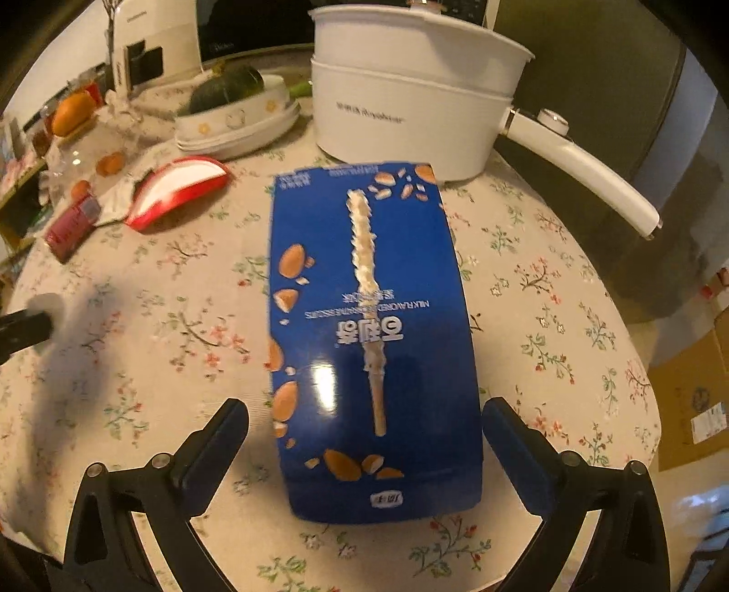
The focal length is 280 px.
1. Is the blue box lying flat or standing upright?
The blue box is lying flat on the table.
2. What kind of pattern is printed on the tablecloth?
Floral
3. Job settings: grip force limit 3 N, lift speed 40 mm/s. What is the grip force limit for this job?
3 N
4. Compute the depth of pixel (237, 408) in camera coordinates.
~9.7 centimetres
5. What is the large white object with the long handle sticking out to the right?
An electric cooking pot
